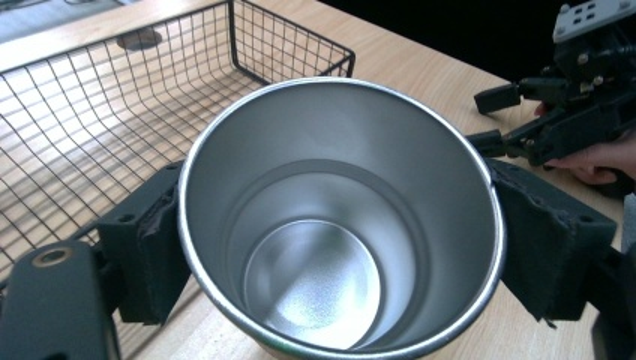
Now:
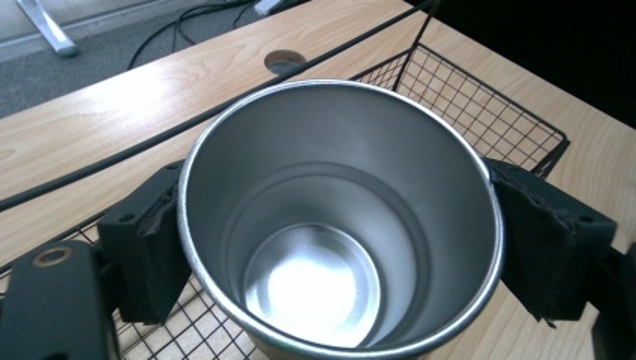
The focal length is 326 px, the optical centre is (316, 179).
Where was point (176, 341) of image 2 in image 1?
out of view
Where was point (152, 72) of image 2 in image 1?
out of view
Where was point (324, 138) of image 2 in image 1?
moved
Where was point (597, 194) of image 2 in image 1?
hidden
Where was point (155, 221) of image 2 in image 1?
on the gripper
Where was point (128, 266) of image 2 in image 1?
on the gripper
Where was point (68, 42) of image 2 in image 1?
out of view
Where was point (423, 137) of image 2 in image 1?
on the gripper
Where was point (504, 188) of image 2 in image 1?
on the gripper
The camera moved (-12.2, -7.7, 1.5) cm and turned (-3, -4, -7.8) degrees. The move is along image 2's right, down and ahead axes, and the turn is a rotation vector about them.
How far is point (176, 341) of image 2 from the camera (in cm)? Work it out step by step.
In image 1: out of view, so can't triangulate
Depth by eye ~ 19.6 cm
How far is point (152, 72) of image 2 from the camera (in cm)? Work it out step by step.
In image 1: out of view, so can't triangulate
Depth by eye ~ 33.1 cm
